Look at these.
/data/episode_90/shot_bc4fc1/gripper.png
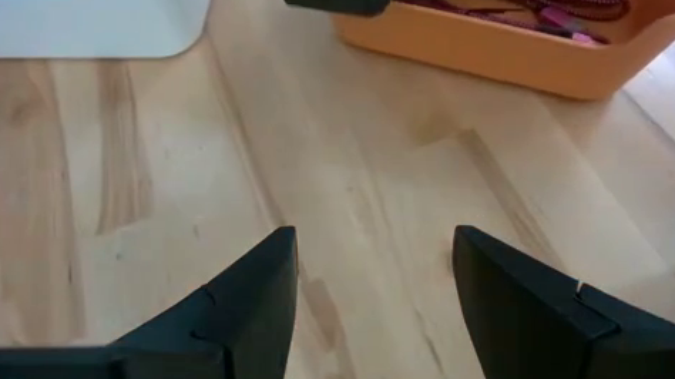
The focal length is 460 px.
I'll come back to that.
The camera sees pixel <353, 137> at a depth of 260 mm.
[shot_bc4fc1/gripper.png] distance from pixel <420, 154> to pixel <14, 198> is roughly 221 mm
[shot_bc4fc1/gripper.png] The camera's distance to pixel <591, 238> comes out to 226 mm.
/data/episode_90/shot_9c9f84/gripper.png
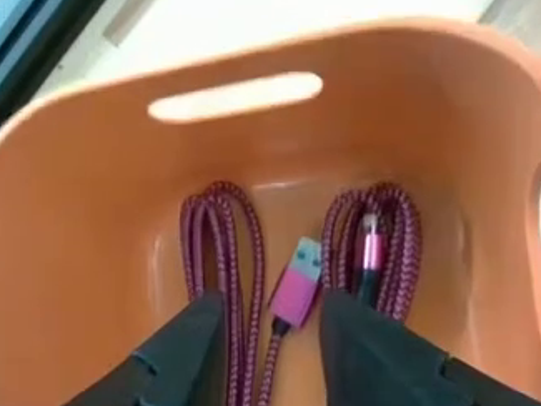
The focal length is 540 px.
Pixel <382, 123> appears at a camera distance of 166 mm.
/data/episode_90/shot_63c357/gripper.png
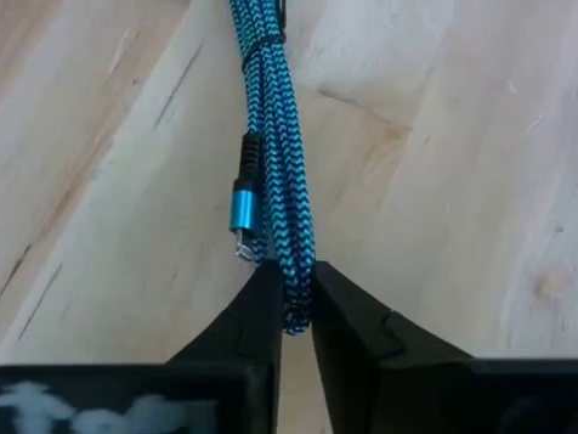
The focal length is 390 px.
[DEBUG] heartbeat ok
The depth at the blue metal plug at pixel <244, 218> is 105 mm.
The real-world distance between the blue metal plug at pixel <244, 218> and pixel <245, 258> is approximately 13 mm.
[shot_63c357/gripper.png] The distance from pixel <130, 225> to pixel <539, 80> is 143 mm.
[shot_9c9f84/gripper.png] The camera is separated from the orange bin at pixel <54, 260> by 168 mm.
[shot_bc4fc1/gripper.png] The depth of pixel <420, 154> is 252 mm.
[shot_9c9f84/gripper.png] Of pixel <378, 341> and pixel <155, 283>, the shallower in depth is pixel <378, 341>.
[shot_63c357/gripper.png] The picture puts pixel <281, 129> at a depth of 114 mm.
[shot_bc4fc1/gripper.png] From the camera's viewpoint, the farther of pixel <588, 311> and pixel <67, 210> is pixel <67, 210>.
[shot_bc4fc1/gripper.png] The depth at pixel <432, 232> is 231 mm.
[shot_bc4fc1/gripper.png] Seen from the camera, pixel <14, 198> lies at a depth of 250 mm.
